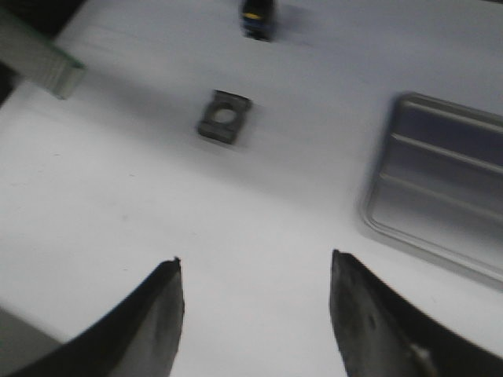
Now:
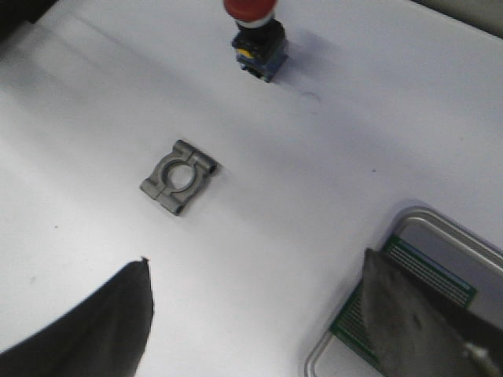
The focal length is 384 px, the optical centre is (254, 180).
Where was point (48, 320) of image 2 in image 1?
[148, 242]
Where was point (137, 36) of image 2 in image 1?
[154, 32]
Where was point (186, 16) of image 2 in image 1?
[190, 12]
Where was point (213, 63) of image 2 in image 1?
[223, 38]
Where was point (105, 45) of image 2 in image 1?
[129, 44]
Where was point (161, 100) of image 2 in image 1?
[189, 71]
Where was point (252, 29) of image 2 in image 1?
out of view
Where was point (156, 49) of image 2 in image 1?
[173, 38]
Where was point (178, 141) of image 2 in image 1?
[216, 91]
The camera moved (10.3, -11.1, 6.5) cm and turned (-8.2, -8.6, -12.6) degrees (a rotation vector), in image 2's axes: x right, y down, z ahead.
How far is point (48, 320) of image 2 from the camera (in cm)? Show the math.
Same point in image 1: (148, 242)
Lens distortion: small
Corrected for the turn = (148, 242) rotated by (8.2, 8.6, 12.6) degrees = (204, 168)
Shift in x = 204 - 48 = 156 px
Pixels from centre = 204 - 254 = -50 px
Depth = (focal length * move right - pixels from centre * move ahead) / shift = (384 * 10.3 - (-50) * 6.5) / 156 = (3955.2 - (-325)) / 156 = 4280.2 / 156 = 27.4 cm
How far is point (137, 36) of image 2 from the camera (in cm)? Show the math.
Same point in image 1: (154, 32)
Lens distortion: small
Corrected for the turn = (154, 32) rotated by (8.2, 8.6, 12.6) degrees = (251, -44)
Shift in x = 251 - 137 = 114 px
Pixels from centre = 251 - 254 = -3 px
Depth = (focal length * move right - pixels from centre * move ahead) / shift = (384 * 10.3 - (-3) * 6.5) / 114 = (3955.2 - (-19.5)) / 114 = 3974.7 / 114 = 34.9 cm
